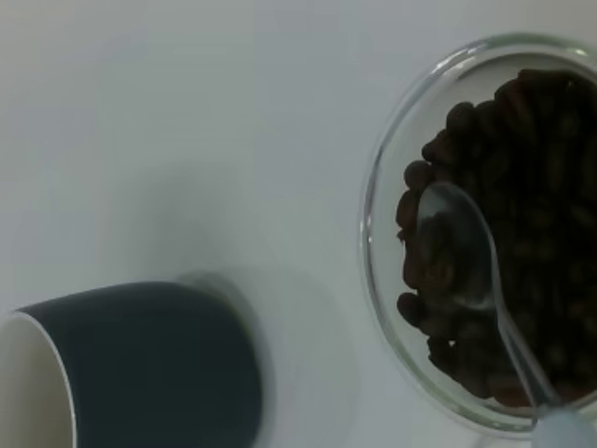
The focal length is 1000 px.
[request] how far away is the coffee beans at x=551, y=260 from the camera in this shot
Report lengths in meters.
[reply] 0.227 m
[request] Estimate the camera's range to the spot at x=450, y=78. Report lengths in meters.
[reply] 0.235 m
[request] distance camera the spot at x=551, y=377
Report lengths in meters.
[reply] 0.220 m
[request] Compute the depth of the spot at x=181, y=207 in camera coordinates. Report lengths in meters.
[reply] 0.436 m
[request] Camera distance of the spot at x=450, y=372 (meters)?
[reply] 0.238 m
